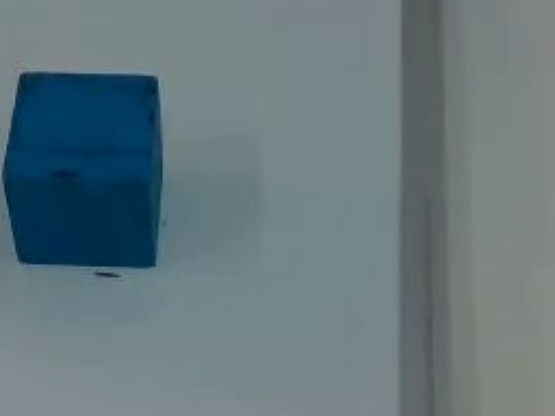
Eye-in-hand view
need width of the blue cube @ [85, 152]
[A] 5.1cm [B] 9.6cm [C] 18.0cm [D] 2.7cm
[A] 5.1cm
